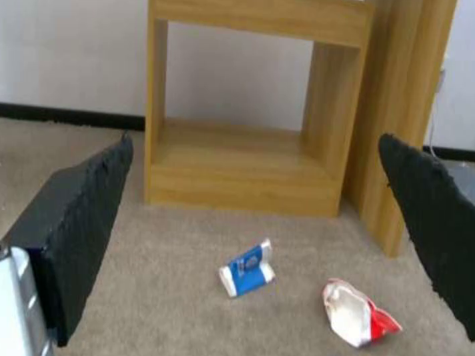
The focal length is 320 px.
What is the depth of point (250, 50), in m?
1.316
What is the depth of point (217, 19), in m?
0.818
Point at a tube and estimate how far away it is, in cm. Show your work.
Location: (248, 268)
Edges: (224, 287), (269, 259)
Size in the image = sqrt((269 - 224)^2 + (287 - 259)^2) = 53 px
Actual size: about 11.3 cm
Distance from the camera = focal length * actual size / size in the image = 320 * 11.3 / 53 = 68.2 cm
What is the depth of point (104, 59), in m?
1.276
